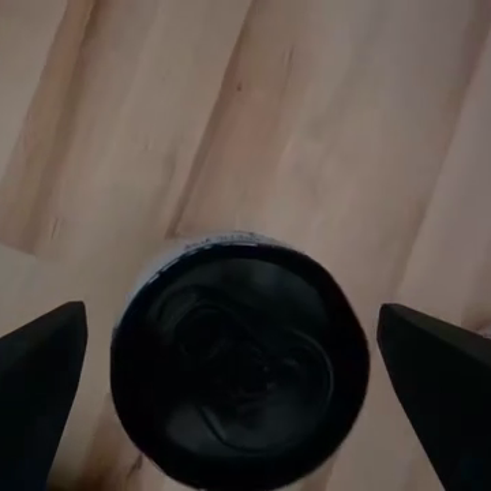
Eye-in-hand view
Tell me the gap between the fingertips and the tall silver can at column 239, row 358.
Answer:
It's 1.7 cm.
